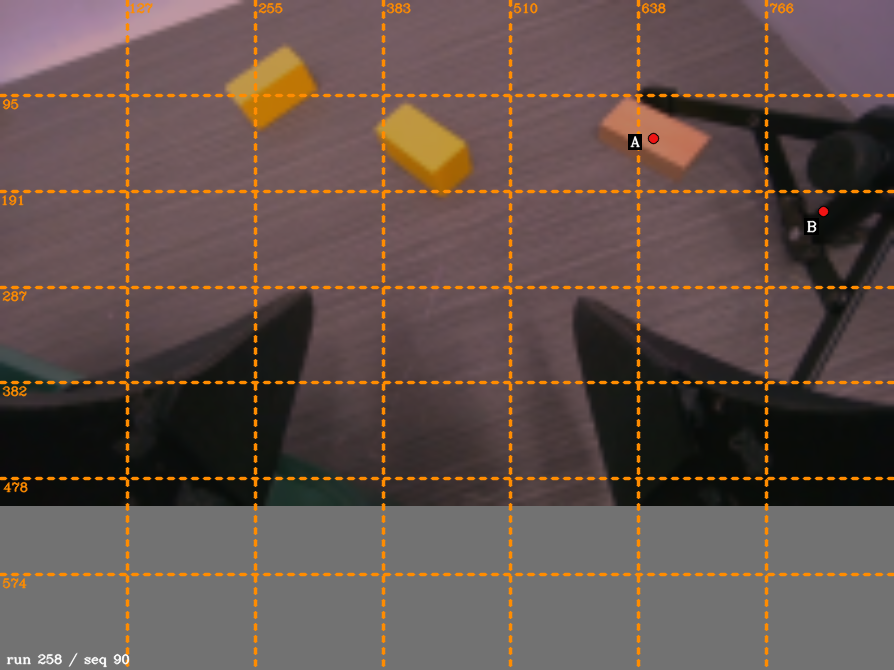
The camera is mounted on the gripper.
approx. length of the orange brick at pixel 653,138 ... 50mm
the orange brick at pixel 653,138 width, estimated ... 29mm
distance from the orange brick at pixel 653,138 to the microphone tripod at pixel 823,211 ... 82mm
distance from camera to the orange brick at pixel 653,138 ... 239mm
